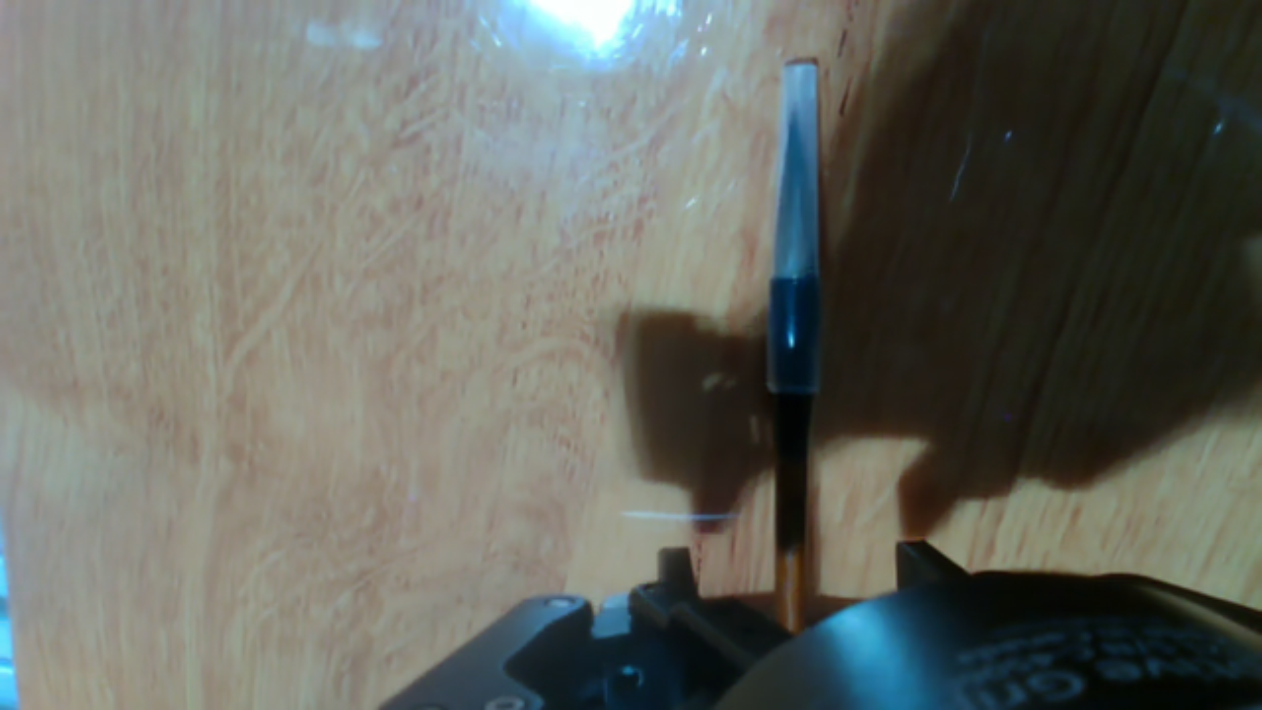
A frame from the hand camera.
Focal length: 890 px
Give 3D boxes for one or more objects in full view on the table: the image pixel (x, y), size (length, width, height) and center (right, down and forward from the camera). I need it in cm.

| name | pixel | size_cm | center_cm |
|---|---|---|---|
| black pen | [793, 326] | [14.9, 1.1, 2.5] | [3.8, 1.1, 21.0] |

